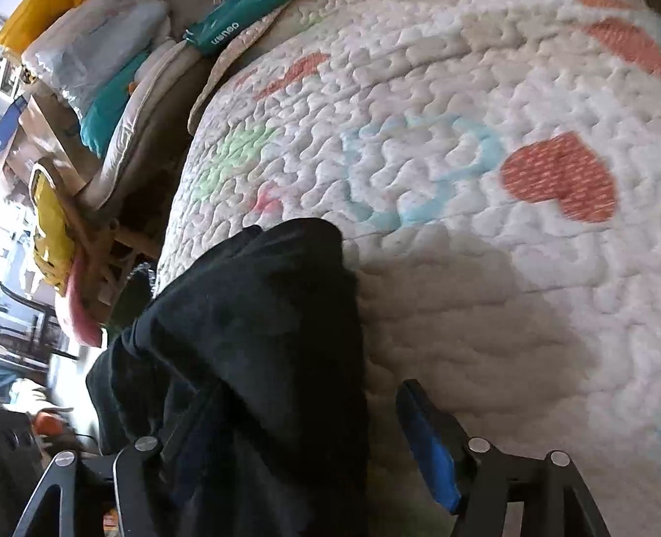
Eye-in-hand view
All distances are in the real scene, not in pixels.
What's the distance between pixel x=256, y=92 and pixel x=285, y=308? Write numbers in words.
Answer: Eleven inches
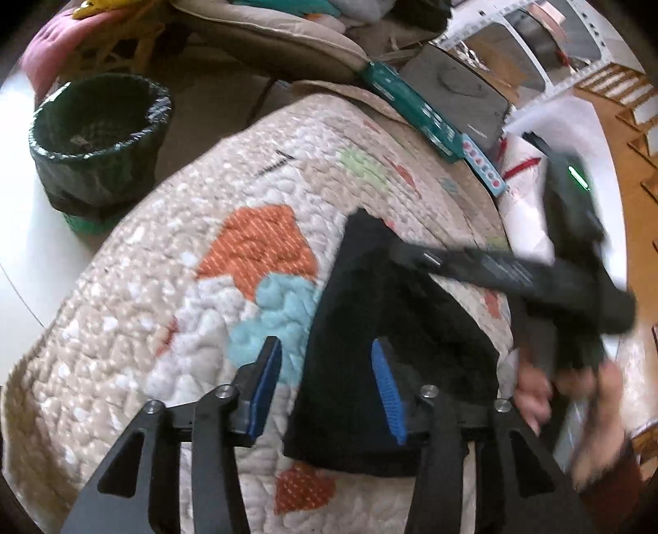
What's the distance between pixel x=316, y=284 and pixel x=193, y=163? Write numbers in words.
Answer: Eight inches
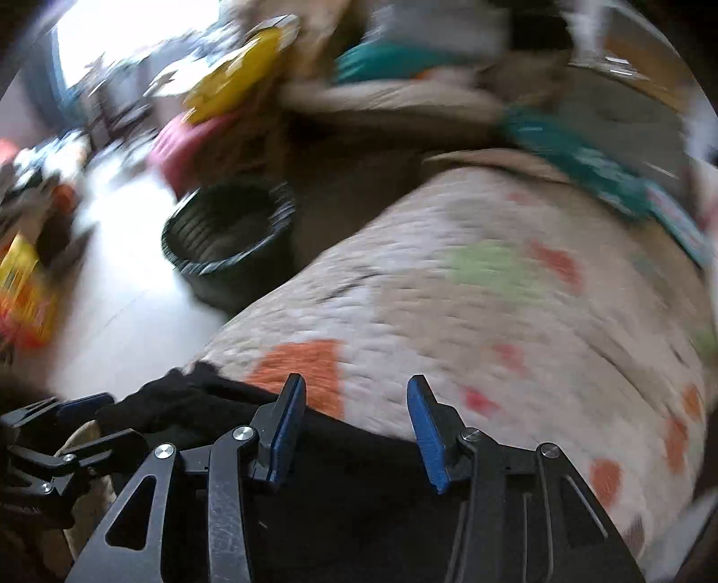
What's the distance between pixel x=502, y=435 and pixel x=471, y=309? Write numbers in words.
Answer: Four inches
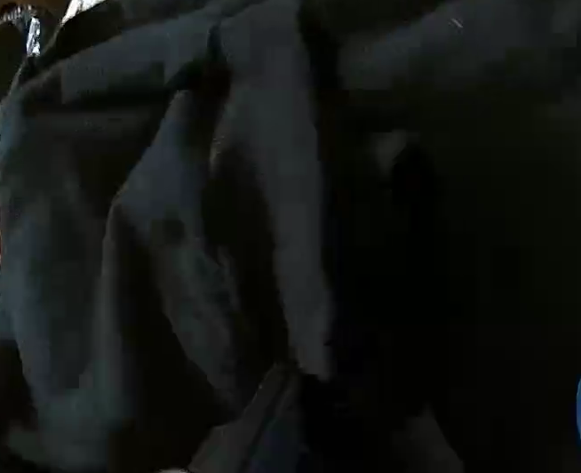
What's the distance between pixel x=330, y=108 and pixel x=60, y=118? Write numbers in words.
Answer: Four inches
